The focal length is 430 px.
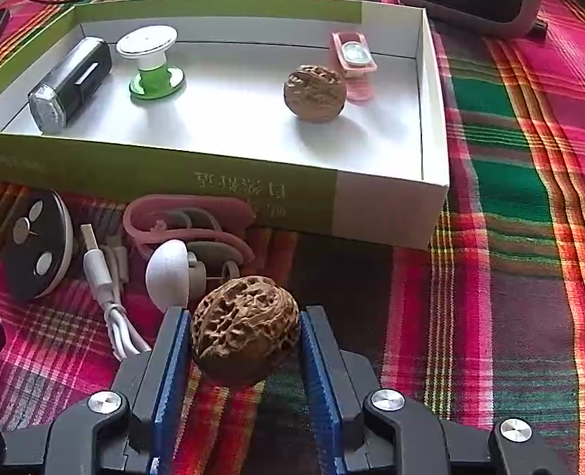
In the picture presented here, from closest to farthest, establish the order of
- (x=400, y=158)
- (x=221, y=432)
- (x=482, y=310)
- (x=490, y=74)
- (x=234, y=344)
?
(x=234, y=344)
(x=221, y=432)
(x=482, y=310)
(x=400, y=158)
(x=490, y=74)

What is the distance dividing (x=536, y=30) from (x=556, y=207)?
192mm

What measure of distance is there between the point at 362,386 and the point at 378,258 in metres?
0.08

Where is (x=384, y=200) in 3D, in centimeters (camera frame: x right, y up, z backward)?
(3.1, 1.2, -14.3)

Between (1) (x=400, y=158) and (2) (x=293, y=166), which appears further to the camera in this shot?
(1) (x=400, y=158)

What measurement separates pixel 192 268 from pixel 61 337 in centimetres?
5.9

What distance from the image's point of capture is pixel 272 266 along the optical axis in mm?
160

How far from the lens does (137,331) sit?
0.14 m

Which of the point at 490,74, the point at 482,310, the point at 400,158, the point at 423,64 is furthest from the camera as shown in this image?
the point at 490,74

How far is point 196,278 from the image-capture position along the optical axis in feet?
0.45

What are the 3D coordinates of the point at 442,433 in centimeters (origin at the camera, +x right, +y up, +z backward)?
(3.0, -3.7, -7.4)

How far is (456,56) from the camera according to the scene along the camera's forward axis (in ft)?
0.83

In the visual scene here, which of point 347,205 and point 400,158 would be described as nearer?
point 347,205

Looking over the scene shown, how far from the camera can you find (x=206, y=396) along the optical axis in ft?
0.43

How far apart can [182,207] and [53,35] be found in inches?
7.49

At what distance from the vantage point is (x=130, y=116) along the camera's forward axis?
0.710ft

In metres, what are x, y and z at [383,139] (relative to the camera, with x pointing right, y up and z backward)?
(0.044, 0.046, -0.199)

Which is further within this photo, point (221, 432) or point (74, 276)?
point (74, 276)

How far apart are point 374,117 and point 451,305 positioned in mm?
105

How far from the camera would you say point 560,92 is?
23.4 cm

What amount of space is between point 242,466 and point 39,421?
0.07 metres

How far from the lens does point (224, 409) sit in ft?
0.42

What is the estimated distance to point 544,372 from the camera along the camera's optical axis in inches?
5.14
